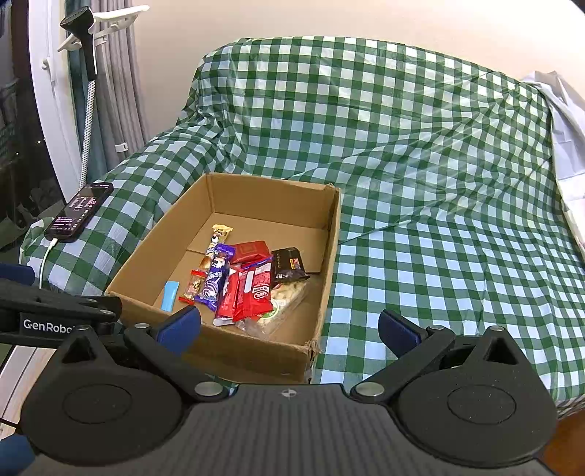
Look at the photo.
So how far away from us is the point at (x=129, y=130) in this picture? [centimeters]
87.5 centimeters

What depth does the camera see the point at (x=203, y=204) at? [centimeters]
54.0 centimeters

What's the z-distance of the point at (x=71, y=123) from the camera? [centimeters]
72.2 centimeters

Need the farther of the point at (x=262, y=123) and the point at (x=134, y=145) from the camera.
the point at (x=134, y=145)

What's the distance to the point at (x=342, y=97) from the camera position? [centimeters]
65.2 centimeters

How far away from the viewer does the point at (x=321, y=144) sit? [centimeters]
70.6 centimeters

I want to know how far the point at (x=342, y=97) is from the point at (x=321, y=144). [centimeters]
14.6 centimeters

